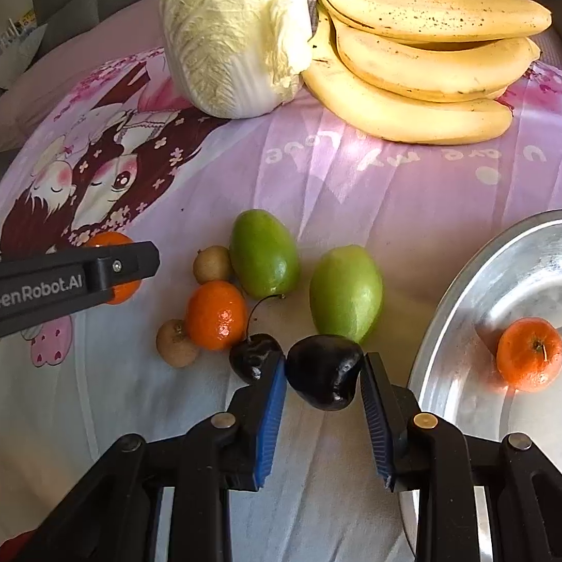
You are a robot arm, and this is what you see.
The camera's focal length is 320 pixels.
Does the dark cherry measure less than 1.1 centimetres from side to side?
No
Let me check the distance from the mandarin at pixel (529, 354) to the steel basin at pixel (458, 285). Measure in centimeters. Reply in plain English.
The estimated distance from the steel basin to the mandarin is 5 centimetres.
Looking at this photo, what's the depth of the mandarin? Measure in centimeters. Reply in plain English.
Along the camera's viewing axis, the mandarin is 12 centimetres out.
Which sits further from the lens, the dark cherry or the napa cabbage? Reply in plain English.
In terms of distance to the camera, between the napa cabbage and the dark cherry the larger belongs to the napa cabbage.
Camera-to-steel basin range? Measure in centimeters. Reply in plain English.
The depth of the steel basin is 13 centimetres.
